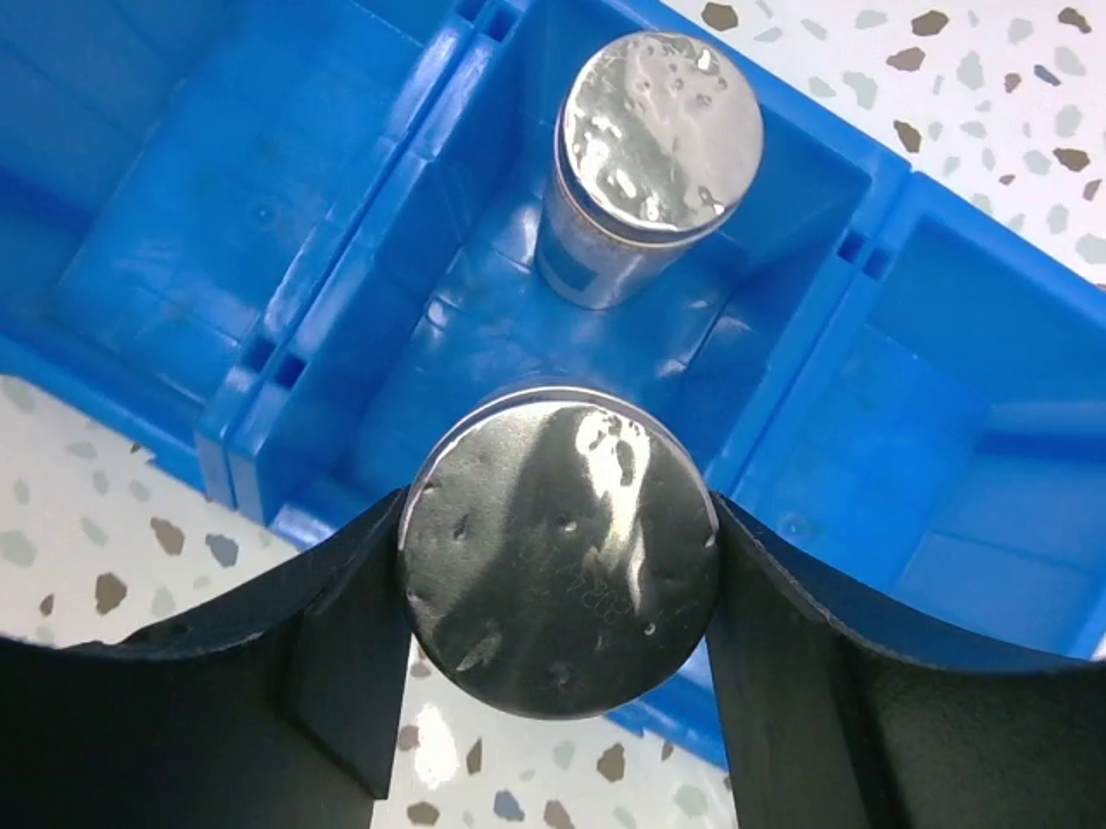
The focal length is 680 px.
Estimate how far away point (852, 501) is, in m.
0.349
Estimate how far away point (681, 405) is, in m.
0.316
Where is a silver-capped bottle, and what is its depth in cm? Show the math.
Position in the image: (659, 145)
Edges: (553, 157), (747, 189)
Span in the image = sqrt((747 - 553)^2 + (189 - 157)^2) = 197 px
Actual span ≈ 5.5 cm
Distance = focal length * actual span / span in the image = 680 * 5.5 / 197 = 19.0 cm
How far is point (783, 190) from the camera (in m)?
0.265
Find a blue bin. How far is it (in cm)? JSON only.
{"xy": [270, 202], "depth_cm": 32.3}
